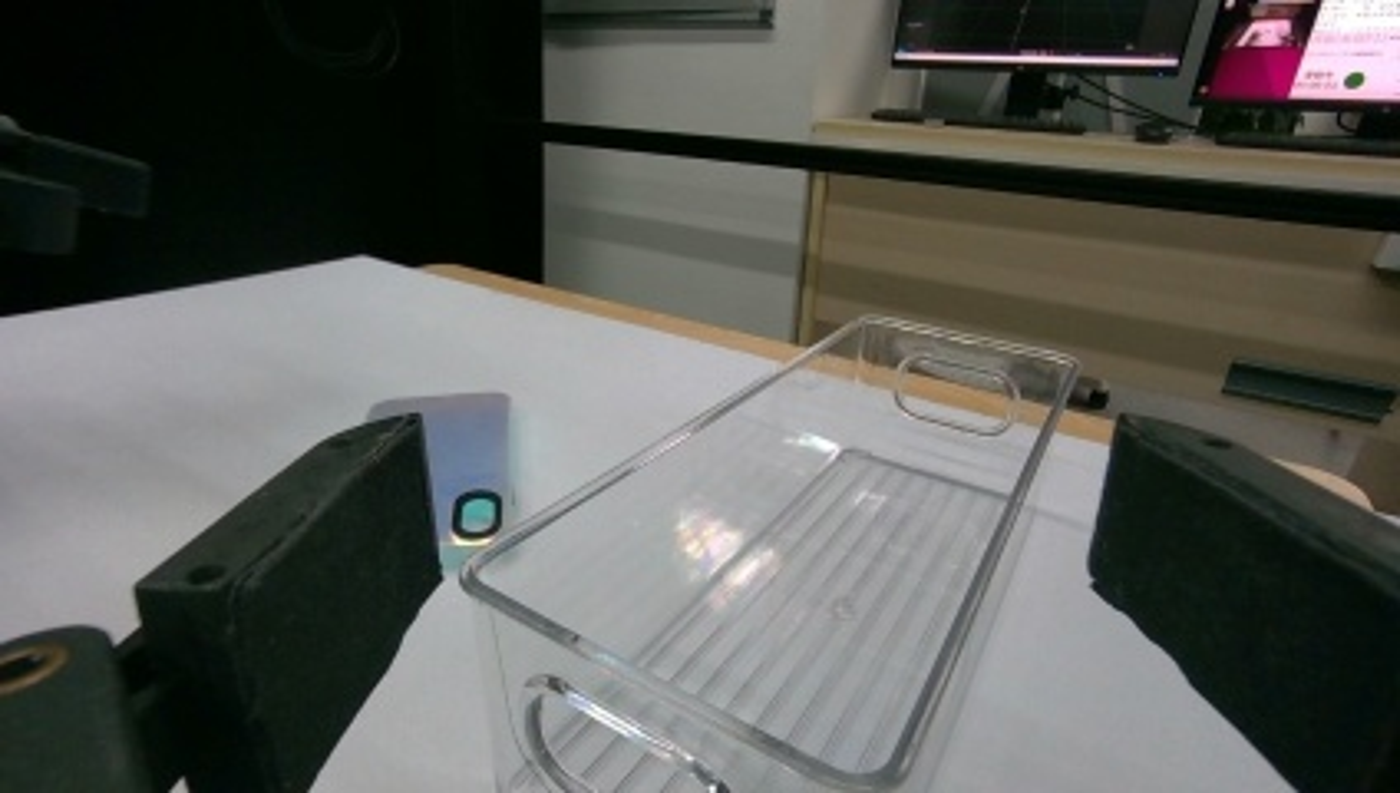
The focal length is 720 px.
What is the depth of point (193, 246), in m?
1.279
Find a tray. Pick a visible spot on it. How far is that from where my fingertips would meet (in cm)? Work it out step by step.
Where the fingertips would meet: pixel (754, 436), depth ≈ 11.2 cm
Tray: pixel (741, 603), depth ≈ 25.6 cm
Forward = object depth - fingertip depth = 25.6 - 11.2 = 14.4 cm
Right of the fingertips ≈ 0.7 cm
Down from the fingertips ≈ 6.8 cm
Distance = √(forward² + right² + down²) = √(14.4² + 0.7² + 6.8²) = 15.9 cm
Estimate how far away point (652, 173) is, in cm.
170.1
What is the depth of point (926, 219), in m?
1.424
